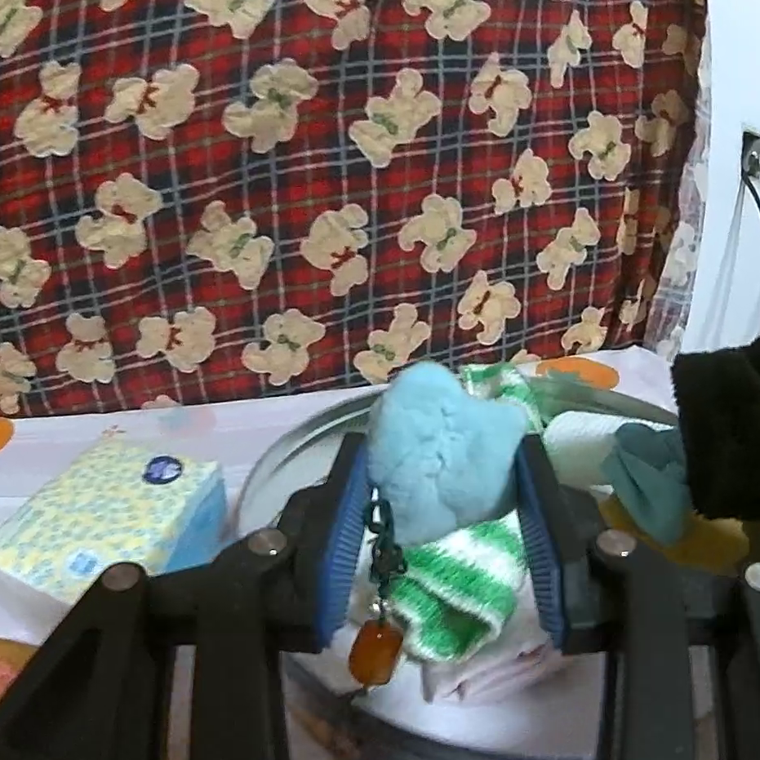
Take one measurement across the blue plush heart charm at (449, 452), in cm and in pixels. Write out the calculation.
Real size: about 4.1 cm
Edge pixels: (418, 363), (474, 523)
Size in the image = sqrt((474 - 418)^2 + (523 - 363)^2) = 170 px
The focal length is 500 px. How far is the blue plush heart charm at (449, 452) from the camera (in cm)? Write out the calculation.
Distance = focal length * real size / size in the image = 500 * 4.1 / 170 = 12.1 cm
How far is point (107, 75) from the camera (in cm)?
28.1
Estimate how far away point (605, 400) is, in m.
0.318
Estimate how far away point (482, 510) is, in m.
0.111
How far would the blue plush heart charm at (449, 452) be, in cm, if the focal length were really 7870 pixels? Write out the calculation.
Distance = focal length * real size / size in the image = 7870 * 4.1 / 170 = 189.8 cm
